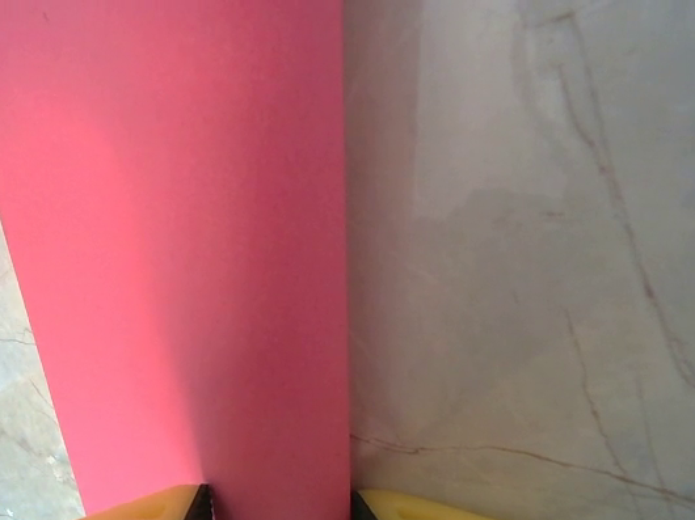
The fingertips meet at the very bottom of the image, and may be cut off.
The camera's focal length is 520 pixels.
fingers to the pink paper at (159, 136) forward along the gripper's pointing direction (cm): 1.2
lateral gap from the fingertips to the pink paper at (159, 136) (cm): left by 1.9
